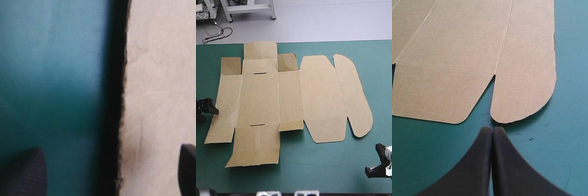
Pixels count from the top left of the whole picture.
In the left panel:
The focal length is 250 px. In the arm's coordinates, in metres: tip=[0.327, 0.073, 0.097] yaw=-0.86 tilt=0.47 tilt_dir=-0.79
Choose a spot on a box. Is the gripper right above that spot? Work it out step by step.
Box: pixel (191, 83)
Going straight down, the gripper lands at: (92, 146)
Offset right in the image ~ 0.070 m
Offset up in the image ~ 0.025 m
Image right, in the arm's axes = (cos(yaw), sin(yaw)) = (cos(-0.86), sin(-0.86)) = (0.652, -0.758)
Image up, in the arm's axes = (-sin(yaw), cos(yaw)) = (0.758, 0.652)
Move = offset right * image right + offset up * image up = 0.070 * (0.652, -0.758) + 0.025 * (0.758, 0.652) = (0.065, -0.037) m
Goal = tip + move = (0.327, 0.073) + (0.065, -0.037) = (0.392, 0.036) m
Distance to move = sqrt(0.065**2 + (-0.037)**2) = 0.075 m
Lined up (within 0.02 m)? 0.075 >= 0.02, so no
